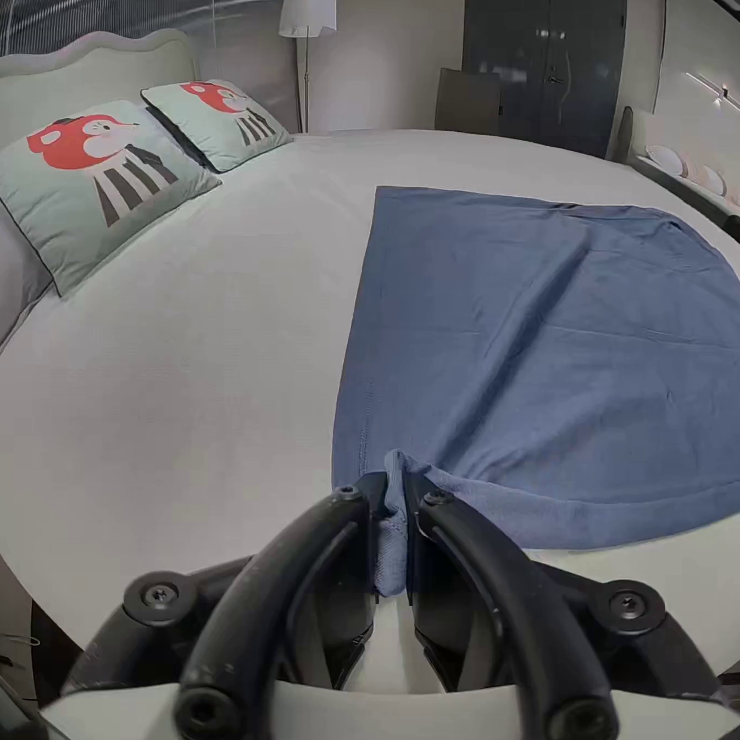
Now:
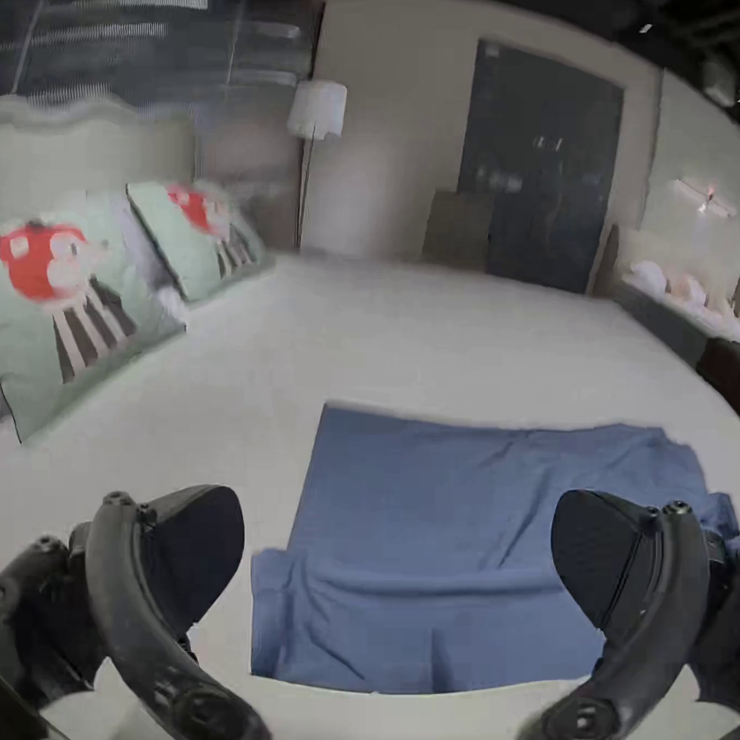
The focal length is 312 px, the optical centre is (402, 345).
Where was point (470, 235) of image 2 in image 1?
[481, 111]
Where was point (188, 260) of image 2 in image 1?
[212, 137]
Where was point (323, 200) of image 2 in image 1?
[325, 99]
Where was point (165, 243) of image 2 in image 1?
[188, 128]
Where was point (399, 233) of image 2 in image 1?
[407, 121]
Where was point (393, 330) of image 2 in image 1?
[423, 159]
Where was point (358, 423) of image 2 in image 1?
[410, 198]
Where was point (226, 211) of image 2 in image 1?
[240, 97]
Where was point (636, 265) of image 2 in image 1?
[652, 148]
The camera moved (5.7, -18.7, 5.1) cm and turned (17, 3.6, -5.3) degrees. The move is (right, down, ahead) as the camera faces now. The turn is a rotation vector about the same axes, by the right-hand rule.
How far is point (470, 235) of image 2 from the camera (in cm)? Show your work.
Match in image 1: (481, 111)
Lens distortion: too large to triangulate
Estimated depth ~ 177.8 cm
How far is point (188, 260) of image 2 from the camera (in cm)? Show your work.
Match in image 1: (212, 137)
Lens distortion: too large to triangulate
Estimated depth ~ 68.1 cm
